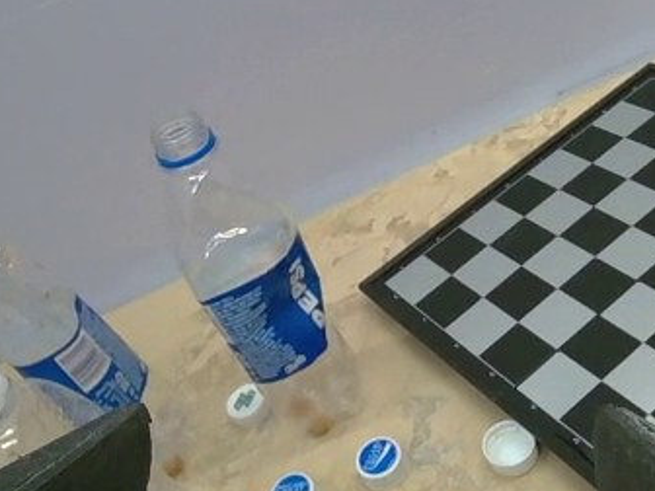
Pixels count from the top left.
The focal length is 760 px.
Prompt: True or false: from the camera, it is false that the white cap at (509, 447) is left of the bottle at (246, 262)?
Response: true

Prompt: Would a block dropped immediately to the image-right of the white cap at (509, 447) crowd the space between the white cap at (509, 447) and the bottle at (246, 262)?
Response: no

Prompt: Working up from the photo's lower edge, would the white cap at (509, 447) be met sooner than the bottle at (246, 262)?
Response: yes

